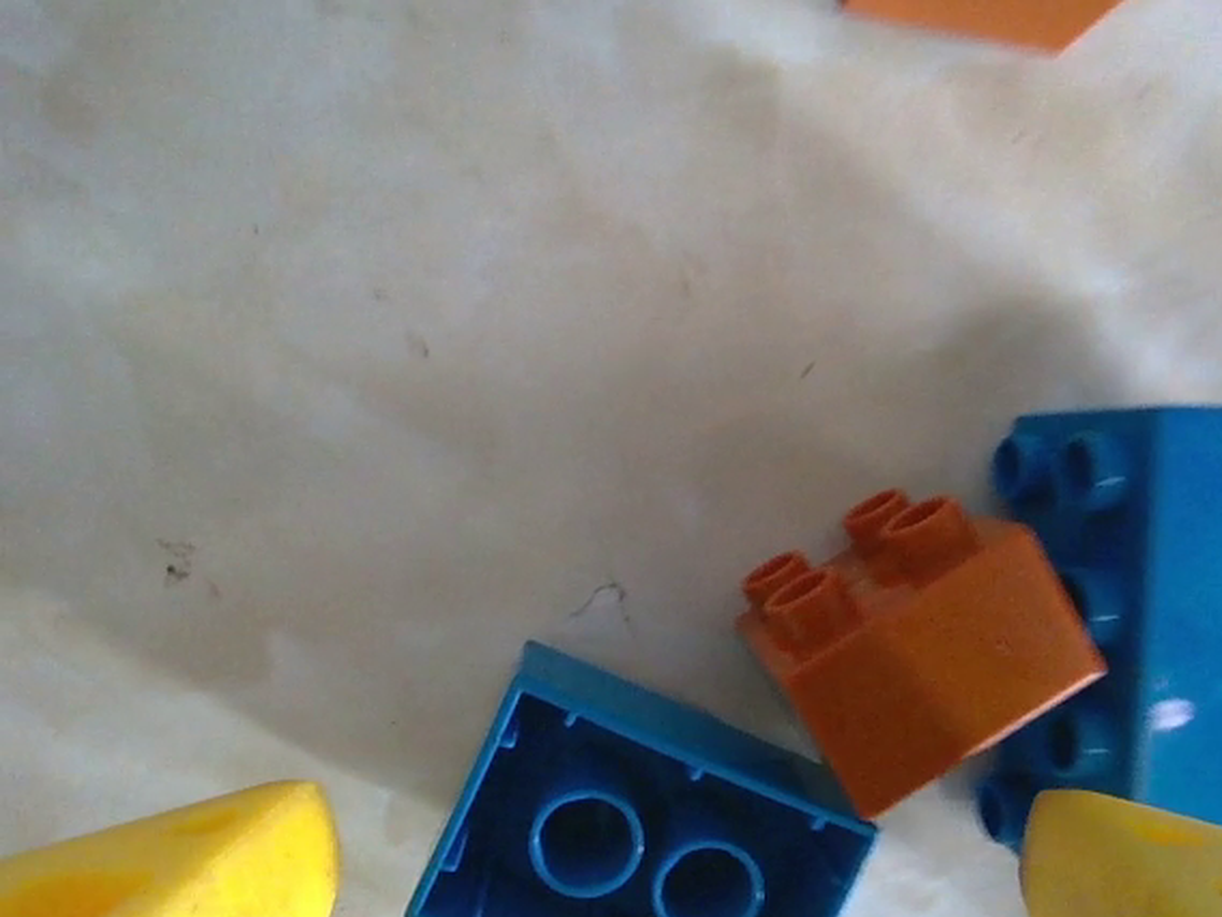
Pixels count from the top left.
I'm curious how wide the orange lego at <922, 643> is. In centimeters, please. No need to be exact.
3cm.
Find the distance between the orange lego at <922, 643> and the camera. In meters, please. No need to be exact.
0.09m.
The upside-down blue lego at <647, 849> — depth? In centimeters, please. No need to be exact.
11cm.
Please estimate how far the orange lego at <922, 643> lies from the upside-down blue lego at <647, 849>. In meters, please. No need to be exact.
0.04m.
